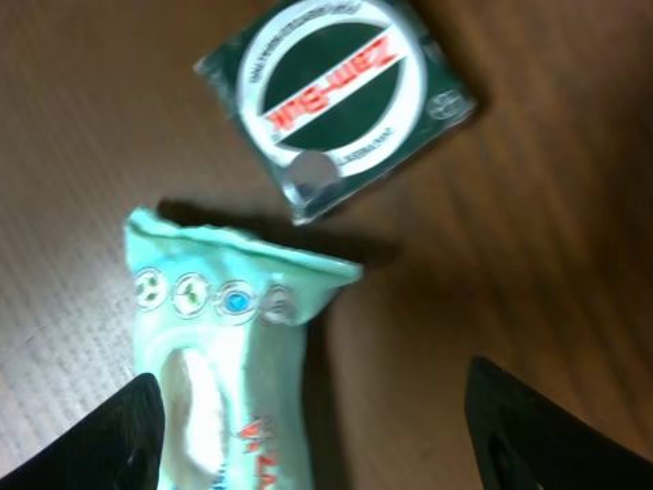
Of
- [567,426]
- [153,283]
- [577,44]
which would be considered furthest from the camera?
[577,44]

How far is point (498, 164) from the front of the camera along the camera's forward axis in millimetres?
157

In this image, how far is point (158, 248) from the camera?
13.5cm

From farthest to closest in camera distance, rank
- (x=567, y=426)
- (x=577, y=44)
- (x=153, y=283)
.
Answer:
(x=577, y=44), (x=153, y=283), (x=567, y=426)

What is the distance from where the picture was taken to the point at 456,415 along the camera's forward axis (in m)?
0.16

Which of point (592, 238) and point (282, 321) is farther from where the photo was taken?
point (592, 238)

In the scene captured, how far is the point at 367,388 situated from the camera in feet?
0.54

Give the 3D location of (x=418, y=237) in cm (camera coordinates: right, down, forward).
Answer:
(3.3, -0.3, 16.0)

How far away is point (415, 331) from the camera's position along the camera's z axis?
0.532ft

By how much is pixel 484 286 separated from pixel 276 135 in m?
0.09

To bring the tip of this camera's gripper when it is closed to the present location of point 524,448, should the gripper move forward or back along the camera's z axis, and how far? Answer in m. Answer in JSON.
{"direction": "back", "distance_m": 0.022}

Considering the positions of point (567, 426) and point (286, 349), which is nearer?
point (567, 426)

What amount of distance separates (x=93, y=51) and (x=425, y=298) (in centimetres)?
15.5

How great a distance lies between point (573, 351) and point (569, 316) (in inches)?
0.50

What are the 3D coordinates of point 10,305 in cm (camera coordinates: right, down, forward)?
(-12.7, 2.4, 16.9)

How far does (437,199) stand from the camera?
15.9 centimetres

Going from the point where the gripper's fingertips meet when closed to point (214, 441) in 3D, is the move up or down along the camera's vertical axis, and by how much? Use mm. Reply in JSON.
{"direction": "down", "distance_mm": 25}

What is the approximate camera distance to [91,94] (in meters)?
0.16

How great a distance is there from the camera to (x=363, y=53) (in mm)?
134

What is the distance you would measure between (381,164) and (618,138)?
86 millimetres

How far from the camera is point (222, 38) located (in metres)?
0.16

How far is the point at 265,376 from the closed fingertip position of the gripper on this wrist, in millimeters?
42

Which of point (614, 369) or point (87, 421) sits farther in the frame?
point (614, 369)

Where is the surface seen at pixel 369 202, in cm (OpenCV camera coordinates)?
(1.5, -1.5, 16.0)

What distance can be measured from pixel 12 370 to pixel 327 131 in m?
0.16

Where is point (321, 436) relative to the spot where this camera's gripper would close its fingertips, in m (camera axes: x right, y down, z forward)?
(0.004, 0.038, 0.071)
